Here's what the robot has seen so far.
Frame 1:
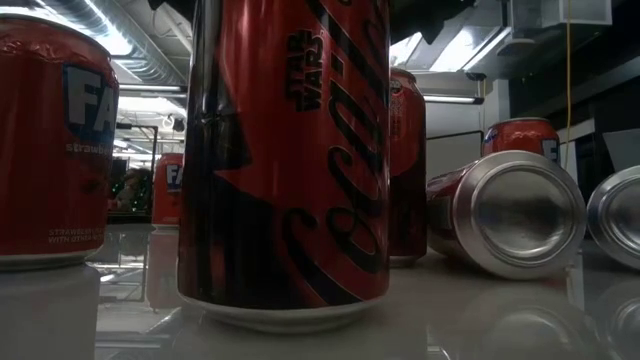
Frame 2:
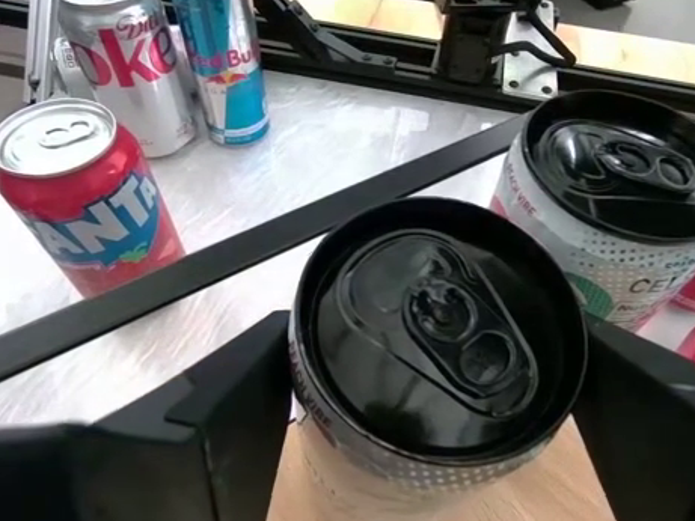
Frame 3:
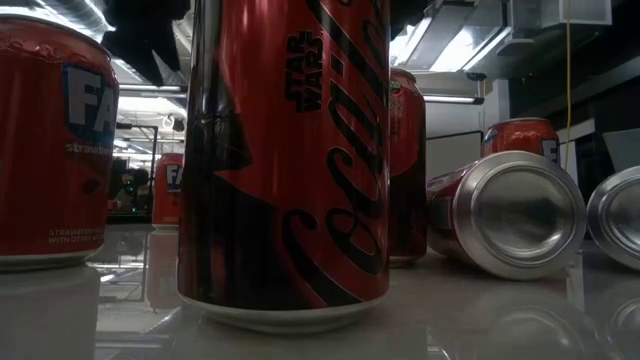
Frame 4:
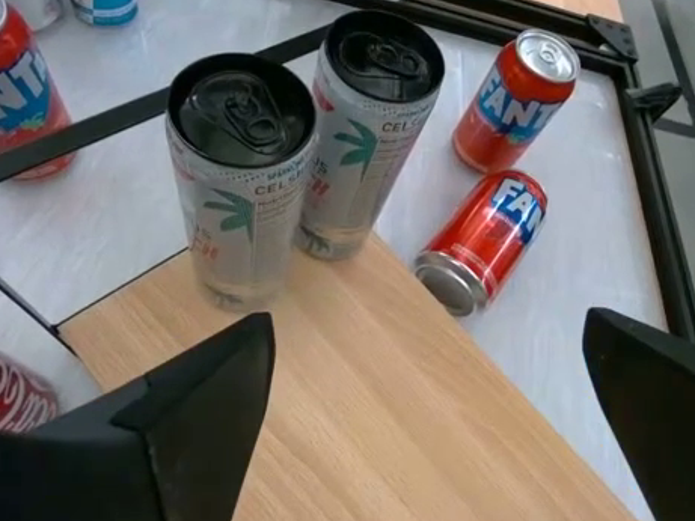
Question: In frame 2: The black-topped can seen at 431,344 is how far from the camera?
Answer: 9.1 centimetres

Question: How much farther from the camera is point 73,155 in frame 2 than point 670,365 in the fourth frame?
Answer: 15.7 centimetres

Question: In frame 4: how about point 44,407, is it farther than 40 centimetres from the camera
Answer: No

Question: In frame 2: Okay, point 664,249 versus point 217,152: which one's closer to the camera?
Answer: Point 664,249

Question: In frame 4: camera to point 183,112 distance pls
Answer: 18.5 centimetres

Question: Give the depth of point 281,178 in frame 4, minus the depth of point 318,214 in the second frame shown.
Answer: 5.7 centimetres

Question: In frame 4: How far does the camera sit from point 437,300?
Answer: 34.5 centimetres

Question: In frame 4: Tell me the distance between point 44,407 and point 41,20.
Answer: 31.7 centimetres

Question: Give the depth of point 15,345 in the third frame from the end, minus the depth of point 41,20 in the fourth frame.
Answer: -30.5 centimetres

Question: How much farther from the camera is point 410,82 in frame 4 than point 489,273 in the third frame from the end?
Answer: 11.2 centimetres

